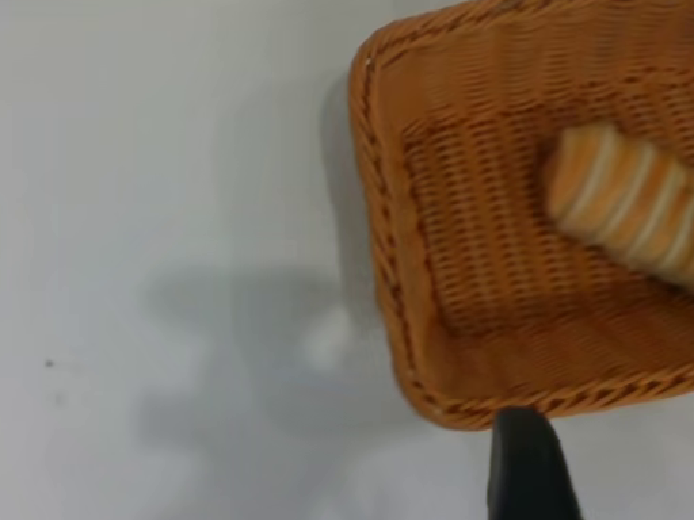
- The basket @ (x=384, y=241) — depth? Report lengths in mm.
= 398
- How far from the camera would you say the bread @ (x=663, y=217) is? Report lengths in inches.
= 17.3
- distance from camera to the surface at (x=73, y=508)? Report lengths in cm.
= 47.2
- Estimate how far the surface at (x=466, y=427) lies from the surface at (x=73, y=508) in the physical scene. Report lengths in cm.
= 23.3
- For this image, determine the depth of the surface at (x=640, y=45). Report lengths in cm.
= 47.2
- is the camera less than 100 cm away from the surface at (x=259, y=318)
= Yes
